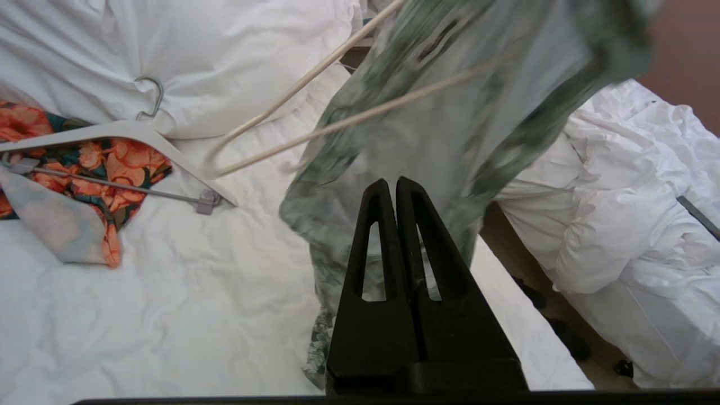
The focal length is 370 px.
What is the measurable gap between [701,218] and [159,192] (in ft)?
4.507

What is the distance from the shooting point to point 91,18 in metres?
0.654

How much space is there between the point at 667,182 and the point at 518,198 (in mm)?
407

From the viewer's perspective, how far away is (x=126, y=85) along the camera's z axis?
71.2 cm

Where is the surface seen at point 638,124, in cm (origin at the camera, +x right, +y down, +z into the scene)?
(92.7, -27.6, 118.9)

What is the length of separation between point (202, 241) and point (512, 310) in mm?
635

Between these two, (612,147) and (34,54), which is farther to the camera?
(612,147)

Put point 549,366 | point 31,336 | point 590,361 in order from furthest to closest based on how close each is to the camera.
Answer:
point 590,361, point 549,366, point 31,336

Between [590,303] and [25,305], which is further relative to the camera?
[590,303]

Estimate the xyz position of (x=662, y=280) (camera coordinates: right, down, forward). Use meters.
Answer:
(0.787, 0.189, 0.928)

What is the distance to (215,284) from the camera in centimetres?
63.9

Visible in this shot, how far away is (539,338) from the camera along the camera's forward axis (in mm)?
720

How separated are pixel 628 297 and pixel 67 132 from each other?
1406 millimetres

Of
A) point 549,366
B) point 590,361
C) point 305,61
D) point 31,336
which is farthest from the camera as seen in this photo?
point 590,361

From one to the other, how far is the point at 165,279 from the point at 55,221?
0.207 m

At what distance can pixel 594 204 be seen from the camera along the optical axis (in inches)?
38.46

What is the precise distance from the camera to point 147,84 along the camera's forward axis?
733mm

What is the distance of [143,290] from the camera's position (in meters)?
0.603

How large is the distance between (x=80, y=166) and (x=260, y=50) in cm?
42.7

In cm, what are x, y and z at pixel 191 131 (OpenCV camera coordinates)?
(-36.8, -16.7, 79.8)

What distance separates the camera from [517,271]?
1.554m

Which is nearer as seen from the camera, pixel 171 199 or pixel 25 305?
pixel 25 305

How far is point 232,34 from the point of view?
75.3cm
